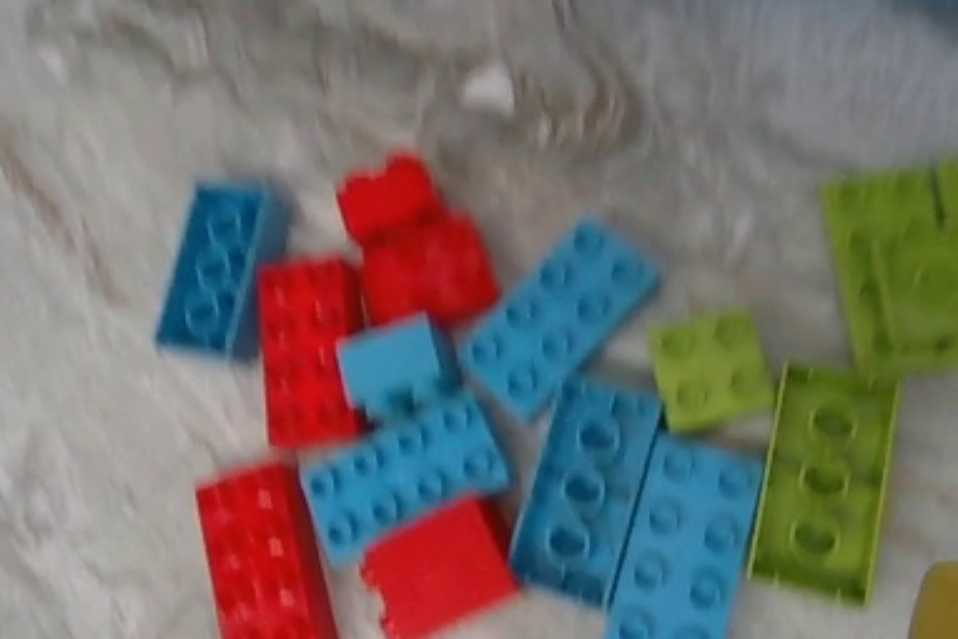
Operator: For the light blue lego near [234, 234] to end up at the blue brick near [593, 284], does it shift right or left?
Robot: right
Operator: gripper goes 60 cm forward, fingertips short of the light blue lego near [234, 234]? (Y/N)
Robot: N
